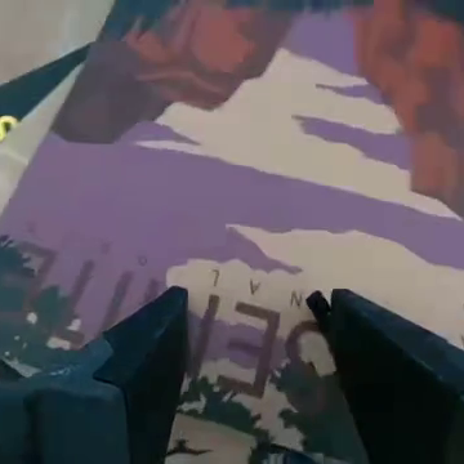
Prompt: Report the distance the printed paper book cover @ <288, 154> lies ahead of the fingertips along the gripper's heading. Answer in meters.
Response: ~0.036 m.

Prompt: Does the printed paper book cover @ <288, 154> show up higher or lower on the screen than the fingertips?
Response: Higher.

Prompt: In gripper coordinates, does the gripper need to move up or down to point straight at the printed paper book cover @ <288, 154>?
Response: Up.

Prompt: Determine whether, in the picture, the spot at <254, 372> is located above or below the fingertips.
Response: Below.

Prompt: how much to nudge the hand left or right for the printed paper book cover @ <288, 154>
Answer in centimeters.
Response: Right by 1.4 cm.

